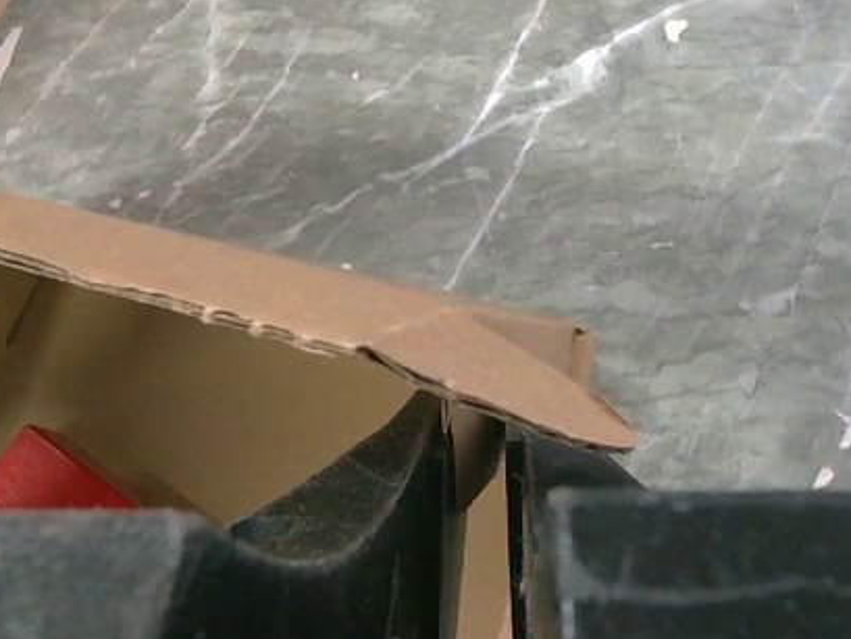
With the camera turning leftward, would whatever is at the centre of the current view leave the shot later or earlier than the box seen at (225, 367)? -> Earlier
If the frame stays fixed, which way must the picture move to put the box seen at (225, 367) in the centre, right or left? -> Right
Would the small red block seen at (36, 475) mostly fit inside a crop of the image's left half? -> Yes
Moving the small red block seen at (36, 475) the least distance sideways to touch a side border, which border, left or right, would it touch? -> Left
